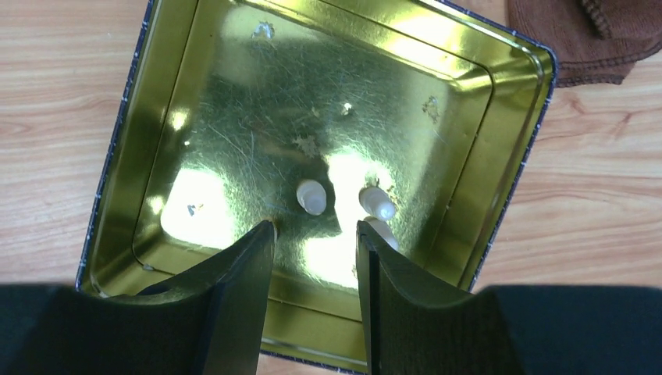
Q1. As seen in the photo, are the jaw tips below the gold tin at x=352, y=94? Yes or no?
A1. yes

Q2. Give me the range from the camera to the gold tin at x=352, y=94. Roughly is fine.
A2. about 19 centimeters

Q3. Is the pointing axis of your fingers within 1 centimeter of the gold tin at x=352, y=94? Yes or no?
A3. no

